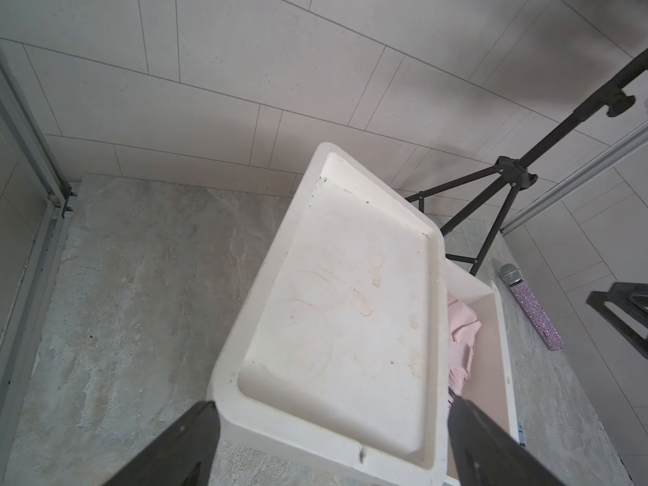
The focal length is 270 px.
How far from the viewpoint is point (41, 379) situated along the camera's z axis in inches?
13.14

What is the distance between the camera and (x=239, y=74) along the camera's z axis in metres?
0.410

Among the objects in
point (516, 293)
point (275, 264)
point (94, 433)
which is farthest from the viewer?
point (516, 293)

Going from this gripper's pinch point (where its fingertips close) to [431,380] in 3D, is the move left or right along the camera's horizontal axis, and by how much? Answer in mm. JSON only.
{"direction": "right", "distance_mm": 97}

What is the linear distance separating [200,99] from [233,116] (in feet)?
0.167

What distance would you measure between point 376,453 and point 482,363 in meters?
0.244

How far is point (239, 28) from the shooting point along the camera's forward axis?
36.6cm

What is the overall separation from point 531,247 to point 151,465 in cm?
107.7

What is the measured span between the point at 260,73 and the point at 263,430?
428 millimetres

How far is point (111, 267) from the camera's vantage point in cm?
42.3

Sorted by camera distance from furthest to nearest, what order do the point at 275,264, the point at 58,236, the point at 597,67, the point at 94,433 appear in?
the point at 597,67, the point at 58,236, the point at 94,433, the point at 275,264

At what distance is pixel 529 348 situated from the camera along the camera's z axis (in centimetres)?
67.3

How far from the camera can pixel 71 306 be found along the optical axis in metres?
0.381

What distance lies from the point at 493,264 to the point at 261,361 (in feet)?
2.676

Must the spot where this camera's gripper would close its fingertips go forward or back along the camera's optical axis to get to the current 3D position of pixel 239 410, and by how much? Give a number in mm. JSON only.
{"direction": "forward", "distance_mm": 63}

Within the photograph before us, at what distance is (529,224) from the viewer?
0.871 metres

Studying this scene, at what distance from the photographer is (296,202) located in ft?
0.858

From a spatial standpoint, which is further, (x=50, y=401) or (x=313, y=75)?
(x=313, y=75)

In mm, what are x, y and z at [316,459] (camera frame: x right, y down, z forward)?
(-5, 133, 172)

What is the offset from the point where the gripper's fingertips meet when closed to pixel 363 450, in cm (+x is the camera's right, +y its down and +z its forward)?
(2.3, 7.8, 8.5)

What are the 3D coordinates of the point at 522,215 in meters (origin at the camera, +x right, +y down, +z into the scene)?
(0.661, -0.084, 0.878)

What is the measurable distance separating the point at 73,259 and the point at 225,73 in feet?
1.099

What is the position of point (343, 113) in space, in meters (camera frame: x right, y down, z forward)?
(0.036, -0.216, 0.494)

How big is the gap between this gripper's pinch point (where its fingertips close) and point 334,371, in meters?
0.130

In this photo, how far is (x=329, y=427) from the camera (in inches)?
7.71

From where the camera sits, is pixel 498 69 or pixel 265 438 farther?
pixel 498 69
